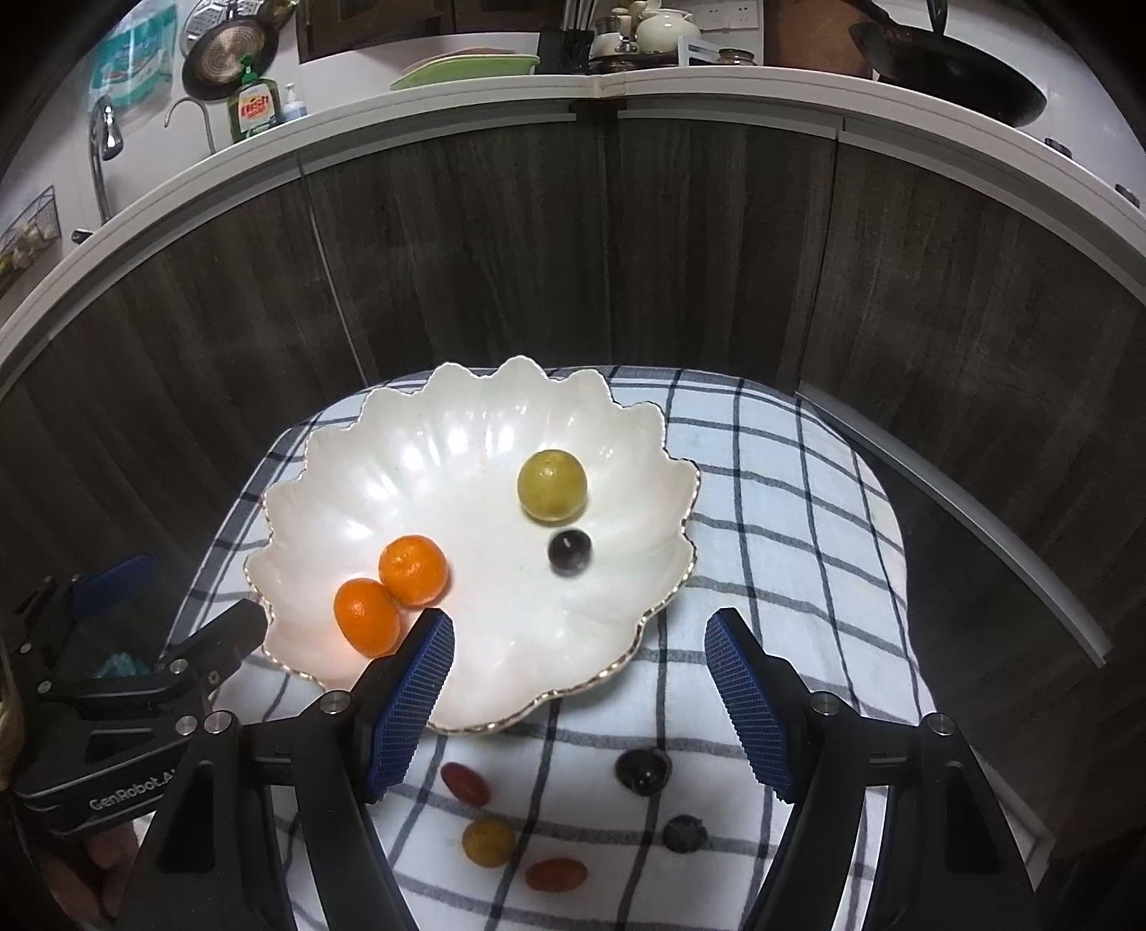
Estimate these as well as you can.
Q: Hit the checked cloth at x=781, y=516 sideways toward the nearest side edge of the frame. Which way is that, left or right?
A: right
Q: Between the checked cloth at x=781, y=516 and the image centre, which has the smaller pixel x-coordinate, the object or the centre?
A: the centre
Q: If the items were numbered upward starting from the bottom of the picture, which of the yellow tomato at x=488, y=840 or the dark grape at x=570, y=552 gets the smaller number?
A: the yellow tomato
Q: At a constant speed, which of the dark grape at x=570, y=552 or the yellow tomato at x=488, y=840 would the camera reach sooner if heading straight for it?
A: the yellow tomato
